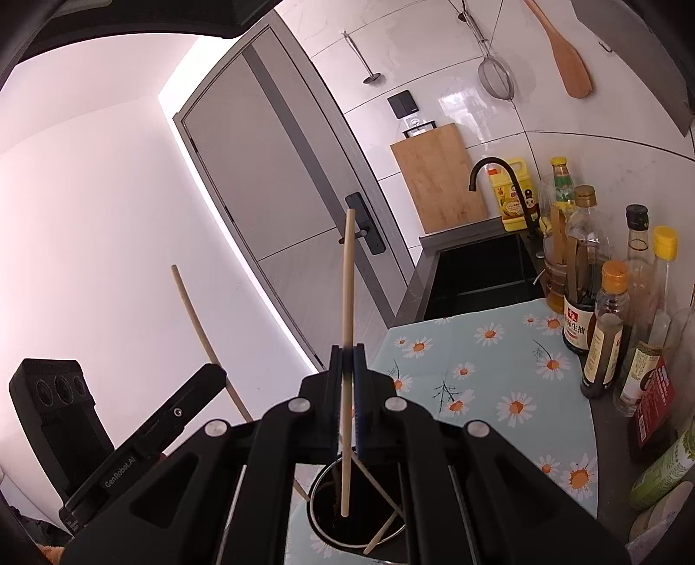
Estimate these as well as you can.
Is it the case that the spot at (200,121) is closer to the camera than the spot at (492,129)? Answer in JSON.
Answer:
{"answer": false}
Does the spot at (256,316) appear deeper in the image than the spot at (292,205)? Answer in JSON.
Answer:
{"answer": true}
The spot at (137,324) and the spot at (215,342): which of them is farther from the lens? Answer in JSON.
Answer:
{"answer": "spot at (215,342)"}
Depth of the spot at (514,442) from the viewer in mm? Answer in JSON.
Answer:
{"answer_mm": 260}
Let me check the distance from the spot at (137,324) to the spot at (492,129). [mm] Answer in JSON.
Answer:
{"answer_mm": 1675}
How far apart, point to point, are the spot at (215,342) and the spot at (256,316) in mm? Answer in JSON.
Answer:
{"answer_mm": 325}
